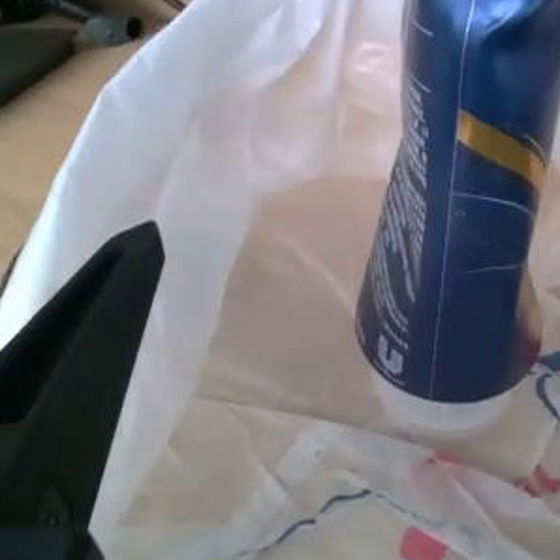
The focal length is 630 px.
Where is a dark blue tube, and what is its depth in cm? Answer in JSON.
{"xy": [448, 327], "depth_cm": 15.1}
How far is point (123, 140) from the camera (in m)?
0.141
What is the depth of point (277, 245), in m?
0.232
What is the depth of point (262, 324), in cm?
21.9
